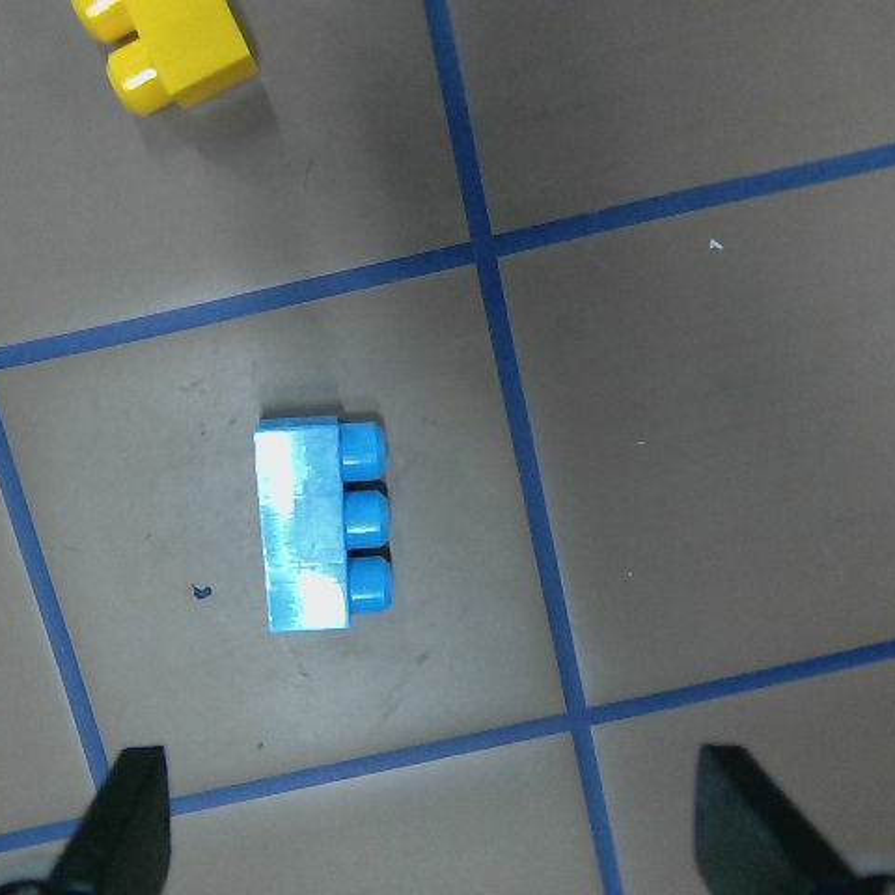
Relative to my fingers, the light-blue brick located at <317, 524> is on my left.
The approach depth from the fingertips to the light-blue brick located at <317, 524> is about 8.9in.
